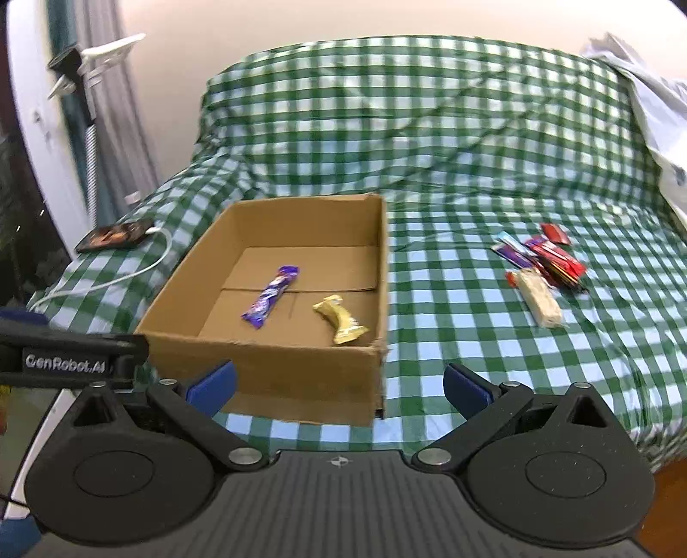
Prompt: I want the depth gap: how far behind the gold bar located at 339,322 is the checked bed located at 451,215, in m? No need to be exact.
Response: about 0.31 m

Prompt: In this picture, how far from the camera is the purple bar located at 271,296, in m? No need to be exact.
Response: about 0.47 m

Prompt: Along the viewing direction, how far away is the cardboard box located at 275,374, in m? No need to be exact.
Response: about 0.31 m

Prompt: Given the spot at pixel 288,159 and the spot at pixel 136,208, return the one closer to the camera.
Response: the spot at pixel 136,208

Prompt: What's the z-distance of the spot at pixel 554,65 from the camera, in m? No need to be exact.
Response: about 0.55 m

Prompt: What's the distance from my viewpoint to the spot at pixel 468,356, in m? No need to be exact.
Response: about 0.40 m

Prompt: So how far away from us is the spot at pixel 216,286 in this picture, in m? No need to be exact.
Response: about 0.51 m

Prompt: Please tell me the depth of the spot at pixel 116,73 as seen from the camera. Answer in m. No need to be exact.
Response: about 0.70 m

